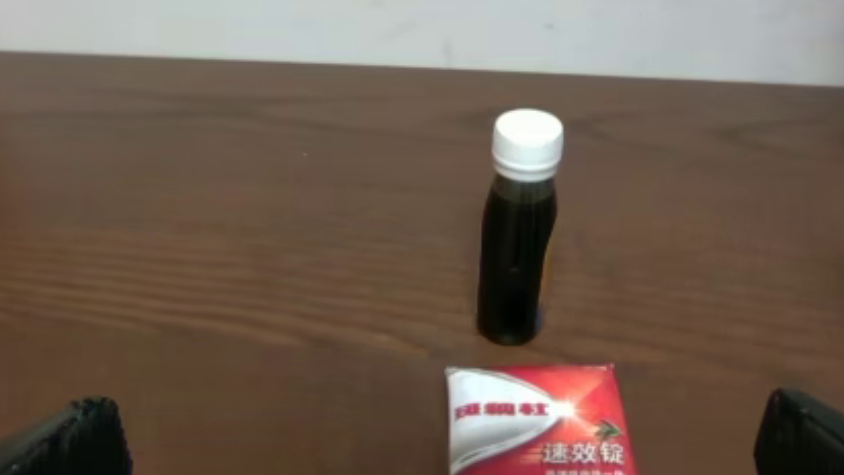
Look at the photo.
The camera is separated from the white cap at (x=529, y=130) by 11.0 in.
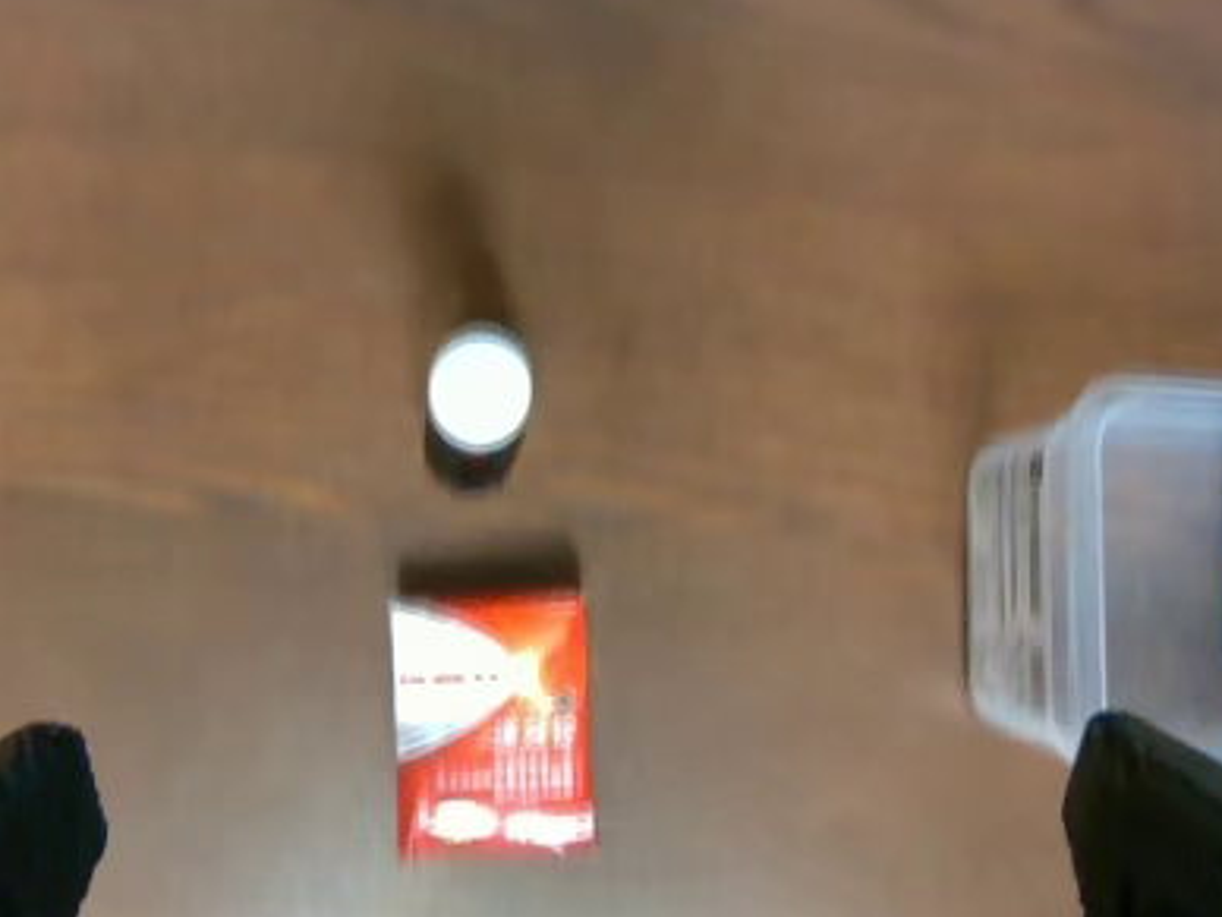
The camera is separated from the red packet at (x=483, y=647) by 14.0 in.
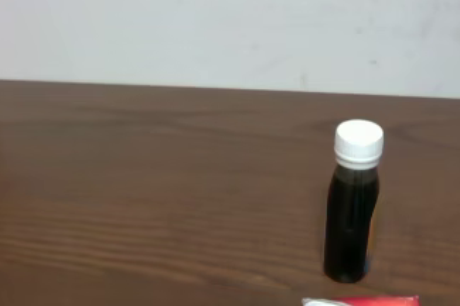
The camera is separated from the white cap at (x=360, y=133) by 11.1 in.
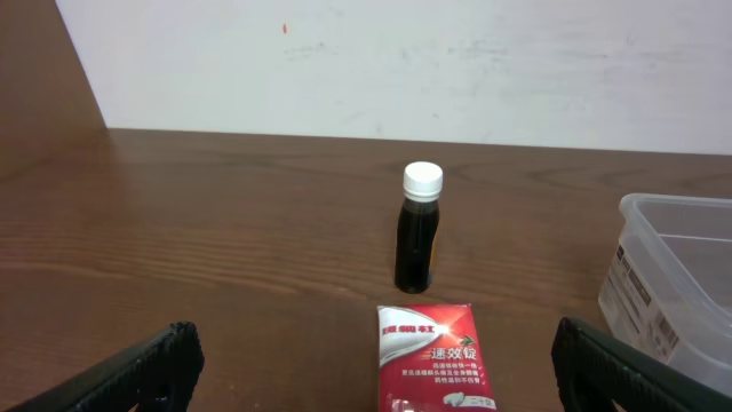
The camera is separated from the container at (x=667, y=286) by 8.9 in.
